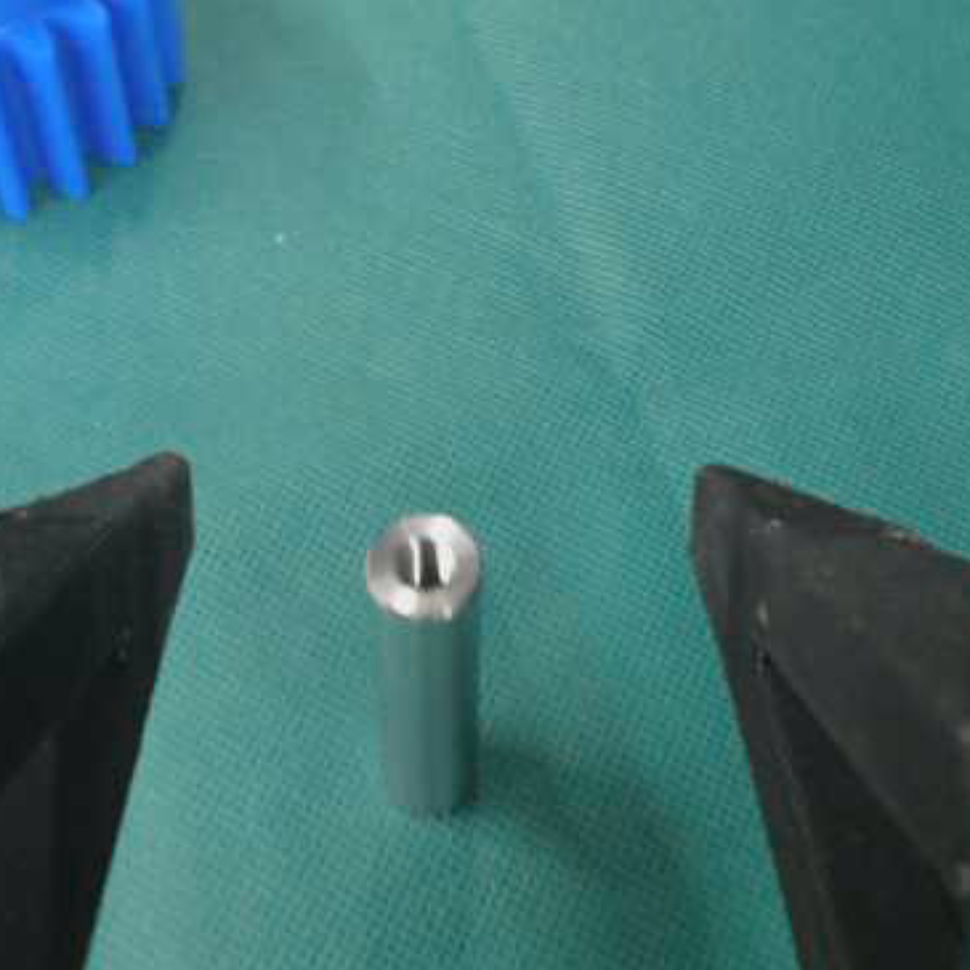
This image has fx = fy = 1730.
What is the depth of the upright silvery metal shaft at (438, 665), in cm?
18.8
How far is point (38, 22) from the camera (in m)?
0.245
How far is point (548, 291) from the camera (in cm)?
25.4
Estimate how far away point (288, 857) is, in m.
0.204
